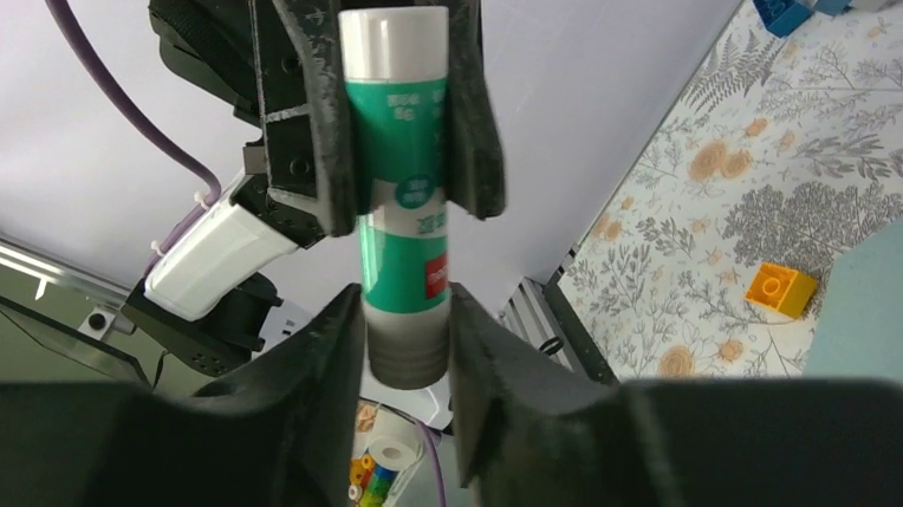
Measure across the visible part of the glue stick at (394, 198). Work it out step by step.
Actual span ≈ 8.2 cm
Edges: (393, 8), (396, 388)
Apparent span = √((396 - 393)² + (388 - 8)²) = 380 px
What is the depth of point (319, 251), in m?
0.79
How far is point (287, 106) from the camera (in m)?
0.15
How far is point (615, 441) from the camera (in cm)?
3.4
